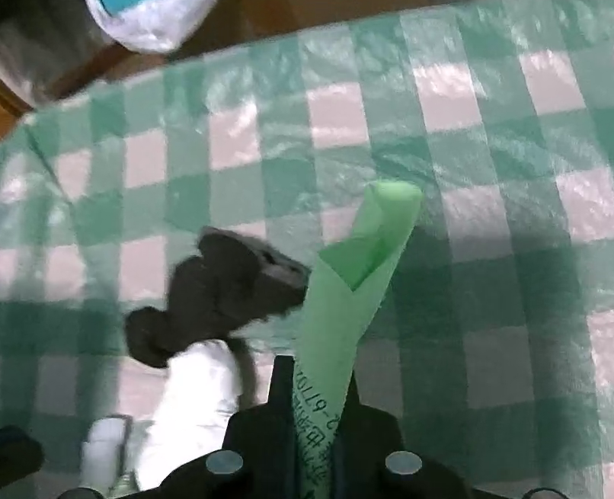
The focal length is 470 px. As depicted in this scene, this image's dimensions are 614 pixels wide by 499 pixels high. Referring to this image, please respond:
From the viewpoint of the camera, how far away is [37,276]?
0.261 m

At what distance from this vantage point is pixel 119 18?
1.377 feet

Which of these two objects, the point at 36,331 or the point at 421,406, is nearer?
the point at 421,406

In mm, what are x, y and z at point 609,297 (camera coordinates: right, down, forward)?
(140, 22, 185)

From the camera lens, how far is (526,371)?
18.8 cm

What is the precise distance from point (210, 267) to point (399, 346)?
92 mm

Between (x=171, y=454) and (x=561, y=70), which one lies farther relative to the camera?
(x=561, y=70)

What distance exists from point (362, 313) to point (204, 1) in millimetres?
411

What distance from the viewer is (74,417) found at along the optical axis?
0.757 ft

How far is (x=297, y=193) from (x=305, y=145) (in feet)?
0.089

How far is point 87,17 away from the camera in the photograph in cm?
70.5

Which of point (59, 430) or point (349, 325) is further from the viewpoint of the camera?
point (59, 430)

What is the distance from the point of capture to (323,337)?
0.095m

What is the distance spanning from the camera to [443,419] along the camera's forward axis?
0.192 meters

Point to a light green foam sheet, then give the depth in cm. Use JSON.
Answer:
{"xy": [350, 295], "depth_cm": 9.4}

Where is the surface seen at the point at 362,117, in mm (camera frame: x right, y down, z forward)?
(29, -69, 240)

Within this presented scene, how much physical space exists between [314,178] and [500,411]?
14.5 centimetres

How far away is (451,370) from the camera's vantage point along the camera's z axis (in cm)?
19.8
